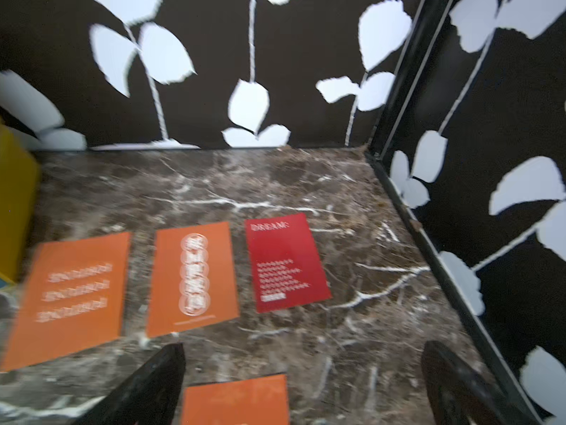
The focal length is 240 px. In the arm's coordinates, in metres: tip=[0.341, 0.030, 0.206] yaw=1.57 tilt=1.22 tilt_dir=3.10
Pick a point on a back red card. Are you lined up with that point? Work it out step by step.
Back red card: pixel (286, 261)
Spot straight below the gripper: (275, 416)
Offset right in the picture ≈ 0.003 m
Offset up in the picture ≈ 0.164 m
Picture right, in the arm's axes = (cos(yaw), sin(yaw)) = (cos(1.57), sin(1.57)) = (0.001, 1.000)
Picture up, in the arm's axes = (-sin(yaw), cos(yaw)) = (-1.000, 0.001)
Move = offset right * picture right + offset up * picture up = 0.003 * (0.001, 1.000) + 0.164 * (-1.000, 0.001) = (-0.164, 0.003) m
Goal = tip + move = (0.341, 0.030) + (-0.164, 0.003) = (0.177, 0.033) m
Length of the move = sqrt((-0.164)^2 + 0.003^2) = 0.164 m
Lined up (within 0.02 m)? 0.164 >= 0.02, so no
